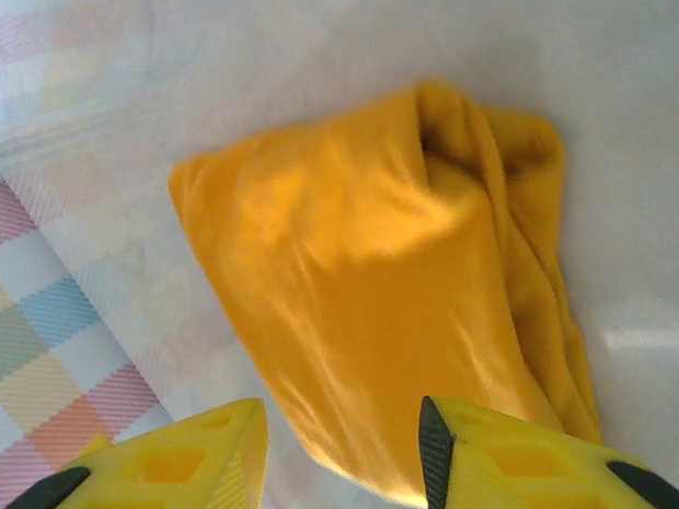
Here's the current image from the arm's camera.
<question>For this image, is the camera closer to pixel (x=329, y=287) or not, when compared with pixel (x=88, y=62)?</question>
<answer>Yes</answer>
<question>Straight-line distance, pixel (x=377, y=246) to pixel (x=357, y=334) in cm? Roughly is fine.</question>
<answer>About 6 cm</answer>
<question>Depth reading at pixel (x=329, y=310) in cm? Roughly is fine.</question>
<answer>About 22 cm</answer>
<question>What is the Euclidean distance between pixel (x=200, y=281) and pixel (x=329, y=310) in cm? Roughly is fine.</question>
<answer>About 18 cm</answer>
<question>Pixel (x=329, y=287) and pixel (x=198, y=312): distance in cm? Roughly is fine.</question>
<answer>About 23 cm</answer>
